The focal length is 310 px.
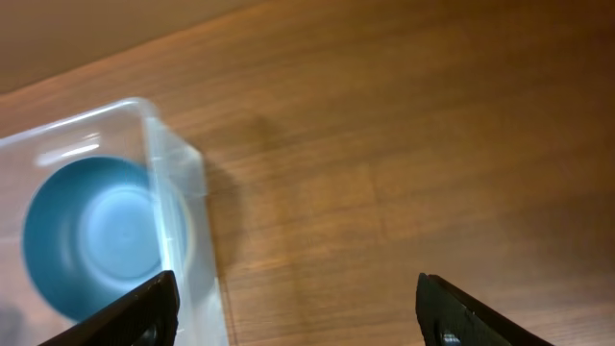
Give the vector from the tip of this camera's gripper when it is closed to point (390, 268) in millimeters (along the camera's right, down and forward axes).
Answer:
(104, 82, 281)

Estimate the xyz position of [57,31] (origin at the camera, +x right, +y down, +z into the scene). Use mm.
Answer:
(-348, -198, 434)

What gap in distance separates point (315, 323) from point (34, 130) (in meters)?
0.386

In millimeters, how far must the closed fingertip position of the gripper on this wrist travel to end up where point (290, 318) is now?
325

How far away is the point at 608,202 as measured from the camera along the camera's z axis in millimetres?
352

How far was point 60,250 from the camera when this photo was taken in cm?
39.5

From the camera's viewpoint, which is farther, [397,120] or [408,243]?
[397,120]

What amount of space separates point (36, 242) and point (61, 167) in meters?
0.101

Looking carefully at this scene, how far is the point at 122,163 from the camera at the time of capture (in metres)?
0.365

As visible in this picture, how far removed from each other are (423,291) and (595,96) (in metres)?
0.445

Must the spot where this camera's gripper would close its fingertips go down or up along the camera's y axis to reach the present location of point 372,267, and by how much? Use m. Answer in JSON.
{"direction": "down", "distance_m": 0.082}

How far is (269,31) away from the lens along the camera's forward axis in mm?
465

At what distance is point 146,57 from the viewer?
492mm

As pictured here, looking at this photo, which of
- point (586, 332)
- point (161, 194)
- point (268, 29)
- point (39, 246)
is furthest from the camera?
point (268, 29)

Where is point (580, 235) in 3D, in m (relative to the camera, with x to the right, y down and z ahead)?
(0.313, 0.073, 0.350)

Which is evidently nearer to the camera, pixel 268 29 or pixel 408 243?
pixel 408 243

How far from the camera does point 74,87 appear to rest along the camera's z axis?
1.653ft

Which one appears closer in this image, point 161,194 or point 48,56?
point 161,194

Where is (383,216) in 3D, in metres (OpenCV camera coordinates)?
(0.099, 0.056, 0.389)

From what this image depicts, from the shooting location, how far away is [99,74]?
501 millimetres

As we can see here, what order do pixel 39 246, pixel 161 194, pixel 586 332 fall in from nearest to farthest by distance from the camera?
pixel 161 194, pixel 586 332, pixel 39 246

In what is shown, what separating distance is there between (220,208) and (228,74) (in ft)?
0.648

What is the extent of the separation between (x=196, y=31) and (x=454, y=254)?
485mm

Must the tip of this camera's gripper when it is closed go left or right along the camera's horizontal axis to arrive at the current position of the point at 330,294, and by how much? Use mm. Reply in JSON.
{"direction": "right", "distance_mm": 31}

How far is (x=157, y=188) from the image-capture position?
0.975 feet

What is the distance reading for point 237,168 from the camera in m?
0.432

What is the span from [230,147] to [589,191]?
1.463ft
